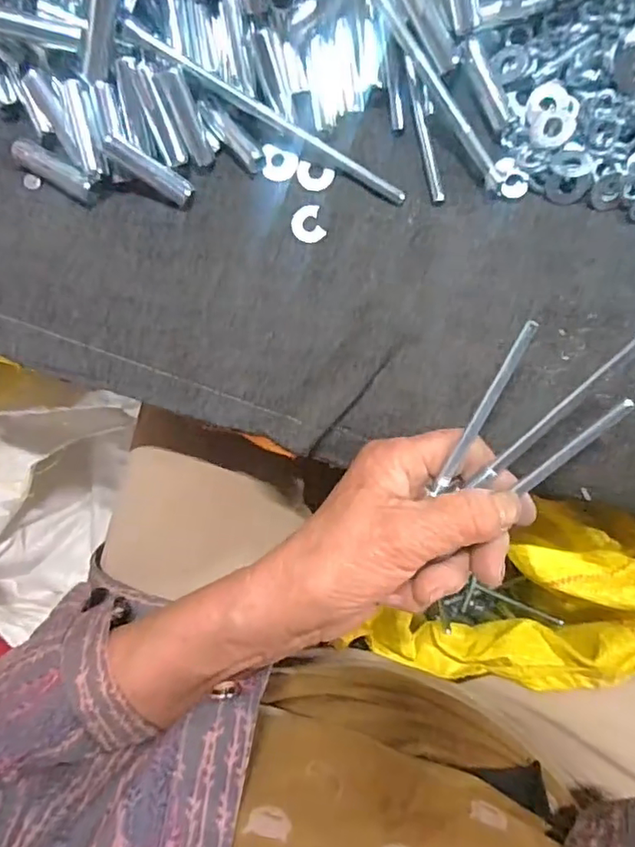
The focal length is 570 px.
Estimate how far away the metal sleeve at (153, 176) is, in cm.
27.6
